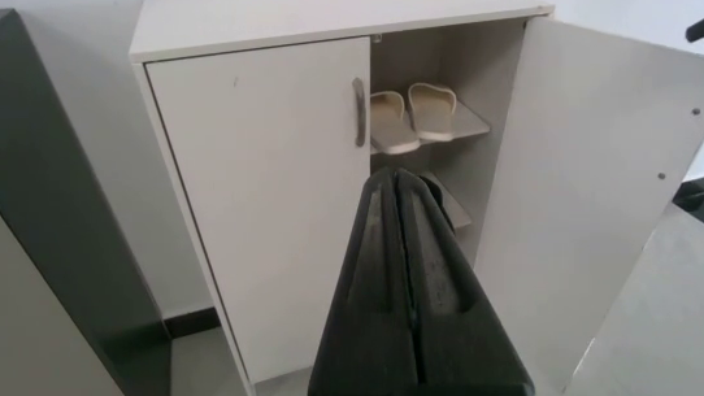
Q1. Say the depth of the spot at (295, 65).
a: 237 mm b: 448 mm
A1. b: 448 mm

Q2. What's the camera depth reading for the spot at (159, 371)?
a: 1859 mm b: 1233 mm c: 818 mm
A2. c: 818 mm

Q3. Which is nearest the camera out of the spot at (69, 134) and the spot at (686, 275)?
a: the spot at (686, 275) b: the spot at (69, 134)
A3. b: the spot at (69, 134)

Q4. Give the depth of the spot at (101, 300) relative to the camera.
a: 626 mm b: 365 mm
A4. a: 626 mm

Q5. Estimate how far from the lens the spot at (251, 260) is.
a: 572 mm b: 297 mm
A5. a: 572 mm

Q6. Taking 340 mm as the threshold, is the spot at (30, 307) beyond it from the camera?
a: Yes b: No
A6. a: Yes

